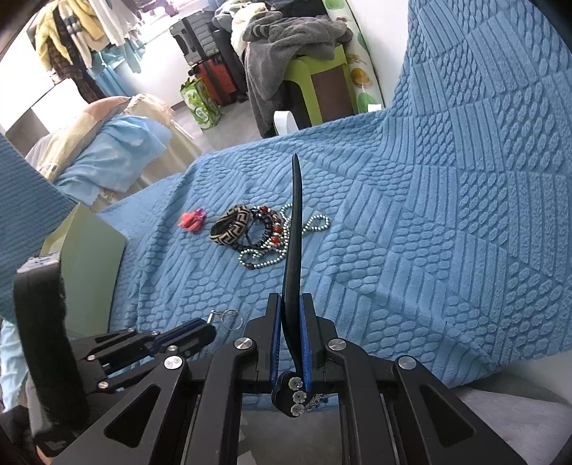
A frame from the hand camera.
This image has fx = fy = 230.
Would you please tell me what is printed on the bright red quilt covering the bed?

The quilt is actually blue, with a textured pattern.

In this photo, does point (248,280) lie less than 120 mm from the point the shot was taken from? Reply YES or NO.

NO

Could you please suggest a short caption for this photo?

Jewellery on a quilted blue bedspread

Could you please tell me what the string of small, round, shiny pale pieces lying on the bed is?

A beaded necklace

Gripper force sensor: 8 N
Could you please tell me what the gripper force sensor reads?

The gripper force sensor reads 8 N.

How far away from the viewer does the spot @ (116,157) sit? Answer in a sentence.

Relative to the camera, the spot @ (116,157) sits at a depth of 531 mm.

I'm trying to figure out if point (460,214) or the long black hair stick @ (295,231) is closer to the camera. Which? Answer in a sentence.

The nearer to the camera, of point (460,214) and the long black hair stick @ (295,231), is the long black hair stick @ (295,231).

